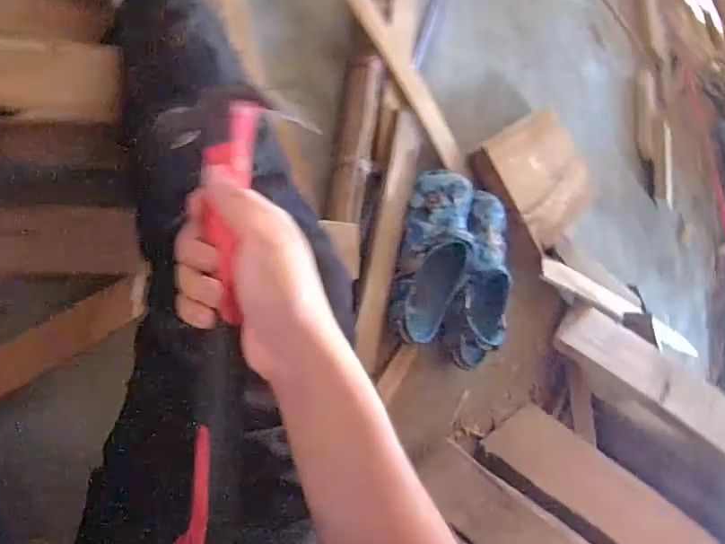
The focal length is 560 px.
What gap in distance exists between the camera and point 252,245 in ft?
0.993

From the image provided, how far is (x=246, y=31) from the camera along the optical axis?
1.998 ft

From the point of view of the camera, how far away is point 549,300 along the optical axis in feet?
3.662

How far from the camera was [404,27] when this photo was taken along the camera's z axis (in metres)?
0.843

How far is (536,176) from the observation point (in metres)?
0.977

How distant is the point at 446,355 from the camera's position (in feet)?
2.933

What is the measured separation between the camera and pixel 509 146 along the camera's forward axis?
957 mm

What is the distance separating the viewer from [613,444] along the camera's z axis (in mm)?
961

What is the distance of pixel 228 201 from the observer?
31.4 centimetres
